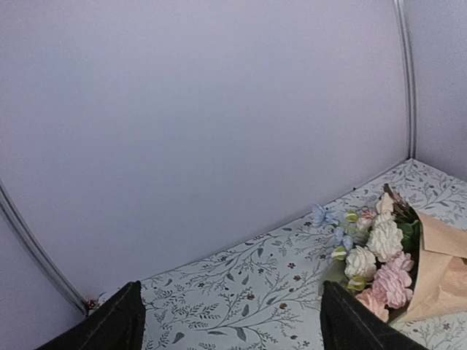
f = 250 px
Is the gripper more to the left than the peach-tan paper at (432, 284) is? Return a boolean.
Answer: True
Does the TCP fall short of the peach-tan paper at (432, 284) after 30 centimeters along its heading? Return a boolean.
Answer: False
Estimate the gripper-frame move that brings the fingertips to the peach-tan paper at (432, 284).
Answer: 31.7 centimeters right, 19.3 centimeters down and 11.1 centimeters forward
